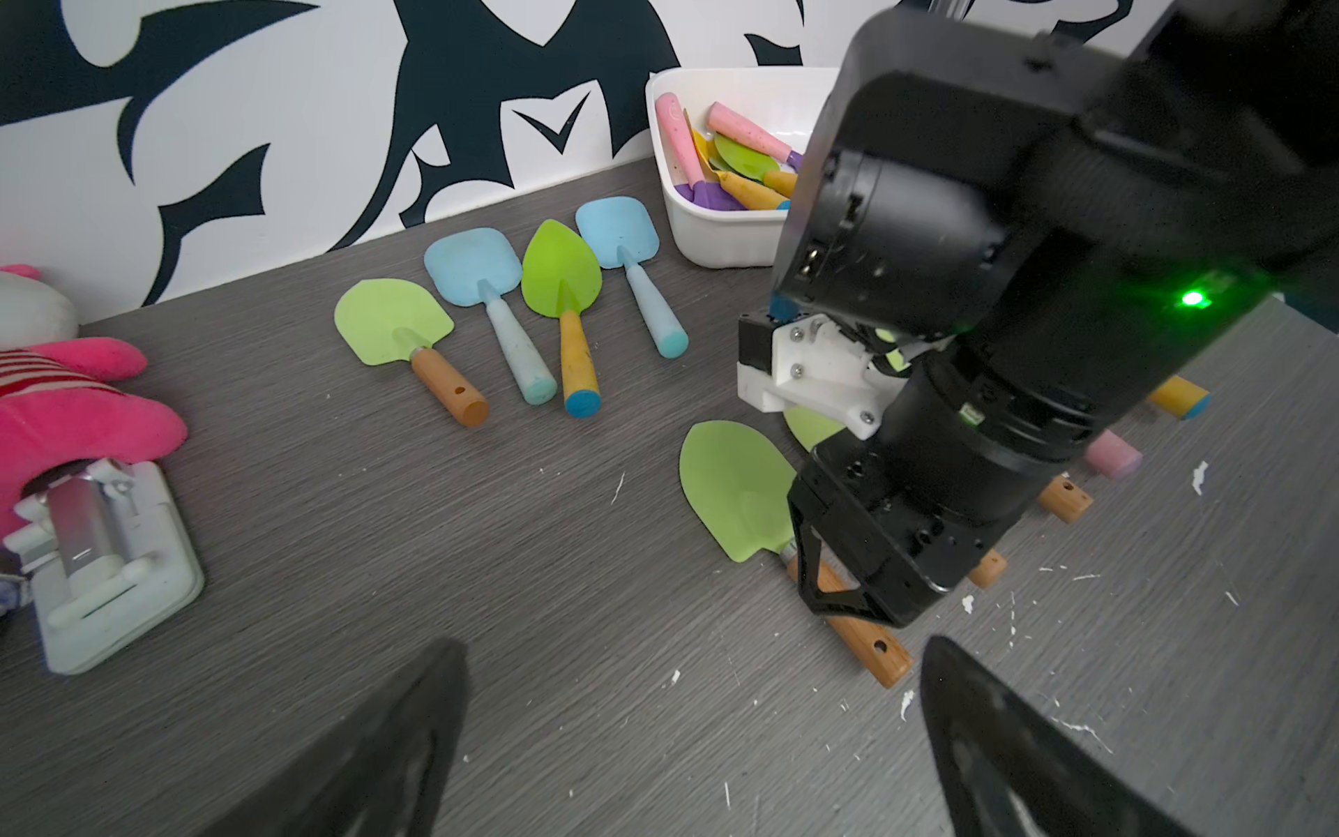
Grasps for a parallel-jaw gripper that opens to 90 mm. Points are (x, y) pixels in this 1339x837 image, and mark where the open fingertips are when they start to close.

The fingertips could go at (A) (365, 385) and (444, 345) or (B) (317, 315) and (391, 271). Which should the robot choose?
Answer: A

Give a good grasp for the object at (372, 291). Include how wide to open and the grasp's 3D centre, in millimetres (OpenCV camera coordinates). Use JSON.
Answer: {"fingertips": [[386, 393], [464, 341]], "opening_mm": 67, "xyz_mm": [-198, -26, 362]}

